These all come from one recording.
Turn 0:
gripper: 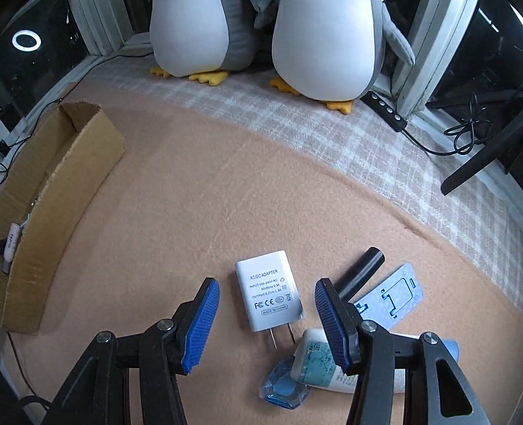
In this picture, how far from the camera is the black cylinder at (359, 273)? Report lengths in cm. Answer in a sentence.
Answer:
In this image, the depth of the black cylinder at (359, 273) is roughly 14.1 centimeters.
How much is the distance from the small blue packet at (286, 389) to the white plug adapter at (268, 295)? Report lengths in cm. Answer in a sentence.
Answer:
A string stretched from the small blue packet at (286, 389) to the white plug adapter at (268, 295) would measure 7.0 centimeters.
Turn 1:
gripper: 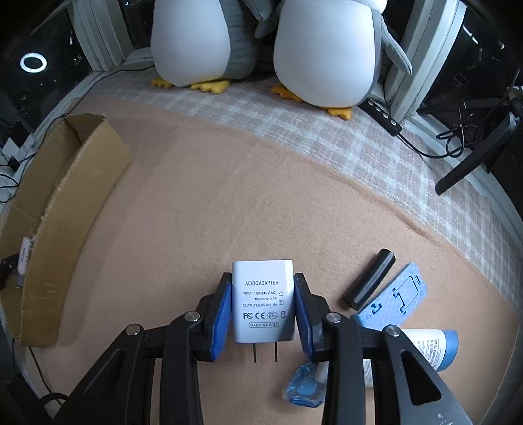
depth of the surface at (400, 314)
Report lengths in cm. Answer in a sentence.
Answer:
The surface at (400, 314) has a depth from the camera of 12.6 centimeters.
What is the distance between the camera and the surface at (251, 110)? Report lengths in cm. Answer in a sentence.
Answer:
Relative to the camera, the surface at (251, 110) sits at a depth of 20.9 centimeters.
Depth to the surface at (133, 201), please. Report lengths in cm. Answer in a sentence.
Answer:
In this image, the depth of the surface at (133, 201) is roughly 16.7 centimeters.
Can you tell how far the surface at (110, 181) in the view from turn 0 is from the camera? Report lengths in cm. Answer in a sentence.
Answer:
The estimated depth of the surface at (110, 181) in the view from turn 0 from the camera is 19.5 centimeters.
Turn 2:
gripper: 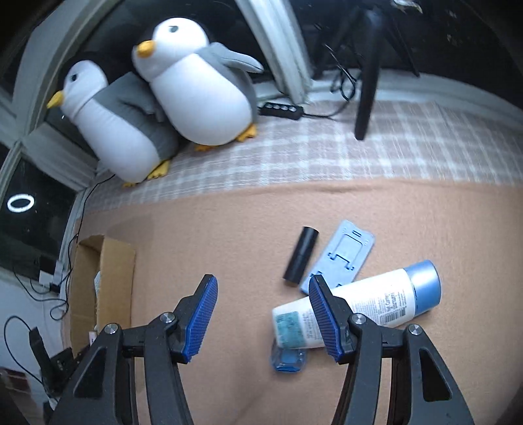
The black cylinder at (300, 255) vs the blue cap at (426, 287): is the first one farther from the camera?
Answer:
Yes.
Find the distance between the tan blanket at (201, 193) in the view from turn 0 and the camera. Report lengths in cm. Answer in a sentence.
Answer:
By my estimate, the tan blanket at (201, 193) in the view from turn 0 is 18.5 centimeters from the camera.
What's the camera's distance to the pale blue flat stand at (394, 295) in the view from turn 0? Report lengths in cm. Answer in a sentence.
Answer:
The camera sees the pale blue flat stand at (394, 295) in the view from turn 0 at a depth of 14.0 centimeters.
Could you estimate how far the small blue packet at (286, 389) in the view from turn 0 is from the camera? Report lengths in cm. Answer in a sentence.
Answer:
From where the picture was taken, the small blue packet at (286, 389) in the view from turn 0 is about 11.1 centimeters away.
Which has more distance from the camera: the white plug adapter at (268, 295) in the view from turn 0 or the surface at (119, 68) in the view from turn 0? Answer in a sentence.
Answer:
Depth comparison of the surface at (119, 68) in the view from turn 0 and the white plug adapter at (268, 295) in the view from turn 0: the farther is the surface at (119, 68) in the view from turn 0.
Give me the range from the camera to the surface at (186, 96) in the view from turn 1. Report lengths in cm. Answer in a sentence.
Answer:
The distance from the camera to the surface at (186, 96) in the view from turn 1 is 22.5 centimeters.
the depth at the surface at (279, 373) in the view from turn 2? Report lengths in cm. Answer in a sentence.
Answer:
The picture puts the surface at (279, 373) in the view from turn 2 at a depth of 15.7 centimeters.
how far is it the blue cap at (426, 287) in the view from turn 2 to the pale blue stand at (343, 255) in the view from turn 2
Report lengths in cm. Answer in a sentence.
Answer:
The actual distance between the blue cap at (426, 287) in the view from turn 2 and the pale blue stand at (343, 255) in the view from turn 2 is close to 8.2 centimeters.
